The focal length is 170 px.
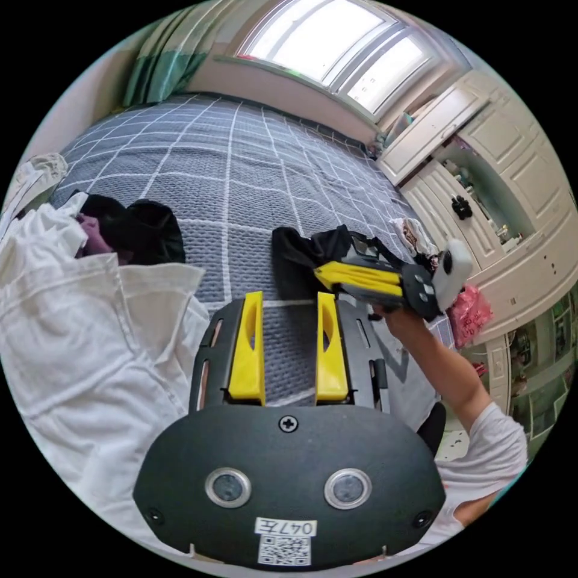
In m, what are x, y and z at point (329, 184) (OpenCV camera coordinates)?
(0.173, -0.494, 0.661)

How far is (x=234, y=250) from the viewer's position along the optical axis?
11.77 inches

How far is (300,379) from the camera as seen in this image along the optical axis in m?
0.262

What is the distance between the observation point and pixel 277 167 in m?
0.498

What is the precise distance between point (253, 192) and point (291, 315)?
1.111 feet

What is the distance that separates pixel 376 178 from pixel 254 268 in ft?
4.969

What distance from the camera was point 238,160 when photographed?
1.393 ft

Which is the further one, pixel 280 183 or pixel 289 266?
pixel 280 183

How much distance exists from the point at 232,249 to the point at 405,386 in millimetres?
588

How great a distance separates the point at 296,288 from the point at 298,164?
59.7 cm

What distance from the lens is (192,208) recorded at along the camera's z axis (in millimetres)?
286

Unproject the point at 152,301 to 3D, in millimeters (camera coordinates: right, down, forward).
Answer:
(-153, 8, 148)

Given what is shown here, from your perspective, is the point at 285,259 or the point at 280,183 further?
the point at 280,183

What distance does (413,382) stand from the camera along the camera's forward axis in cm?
41.9

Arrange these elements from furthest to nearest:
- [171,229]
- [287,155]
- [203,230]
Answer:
[287,155], [203,230], [171,229]

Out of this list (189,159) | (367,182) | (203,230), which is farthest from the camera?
(367,182)

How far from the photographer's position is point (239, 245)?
0.309 metres

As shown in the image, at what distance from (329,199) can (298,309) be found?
1.642ft

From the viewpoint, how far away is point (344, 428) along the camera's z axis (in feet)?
0.146

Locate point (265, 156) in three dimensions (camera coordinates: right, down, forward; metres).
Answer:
(-0.096, -0.509, 0.503)

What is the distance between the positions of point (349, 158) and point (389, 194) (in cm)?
44.9

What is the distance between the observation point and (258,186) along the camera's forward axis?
417 millimetres
